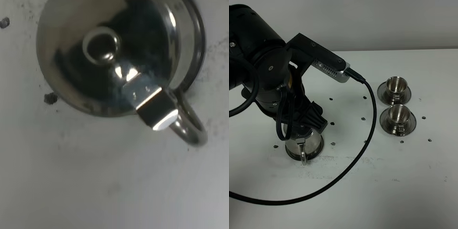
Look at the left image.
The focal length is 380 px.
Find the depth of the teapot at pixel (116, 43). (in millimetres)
The teapot at pixel (116, 43) sits about 204mm away.
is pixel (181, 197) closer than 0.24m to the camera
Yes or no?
no
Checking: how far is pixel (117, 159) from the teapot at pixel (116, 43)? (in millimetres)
Close to 143mm.
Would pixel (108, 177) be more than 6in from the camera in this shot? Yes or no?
yes
